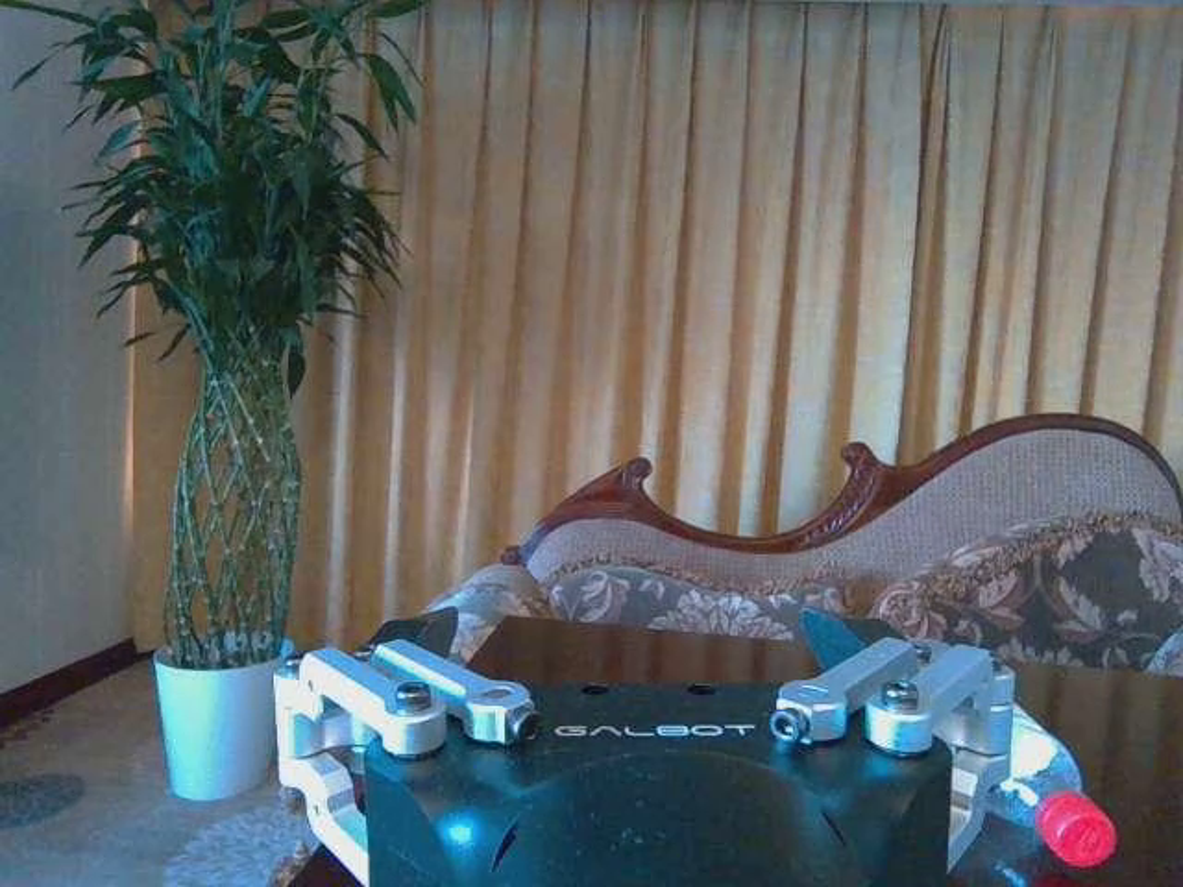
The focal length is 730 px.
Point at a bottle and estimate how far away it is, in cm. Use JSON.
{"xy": [1041, 799], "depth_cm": 39.8}
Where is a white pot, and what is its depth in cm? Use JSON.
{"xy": [215, 710], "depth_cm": 175.4}
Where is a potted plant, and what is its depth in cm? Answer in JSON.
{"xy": [252, 226], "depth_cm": 171.9}
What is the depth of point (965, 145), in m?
2.30
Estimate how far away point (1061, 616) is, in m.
1.53
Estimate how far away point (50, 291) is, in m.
2.18
